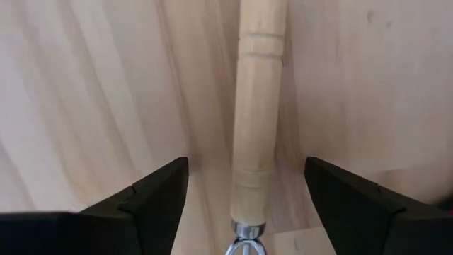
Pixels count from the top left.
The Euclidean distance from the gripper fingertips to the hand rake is 30 millimeters.
